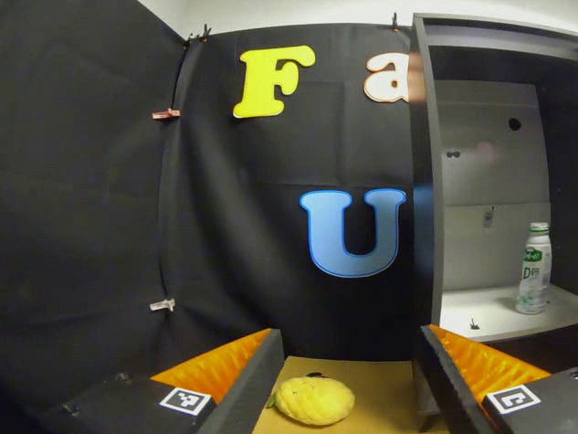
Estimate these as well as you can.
Q1. How far is point column 519, row 32 from me, looking through this camera? Tell me briefly.
A1. Roughly 12.4 inches.

Q2. What depth would a depth sensor at the camera report for point column 561, row 297? Answer in a sentence.
A2. I'd say 16.3 inches.

Q3. I'm trying to figure out if point column 225, row 82 or point column 572, row 105 is closer to the camera. Which? Answer in a sentence.
A3. That's point column 572, row 105.

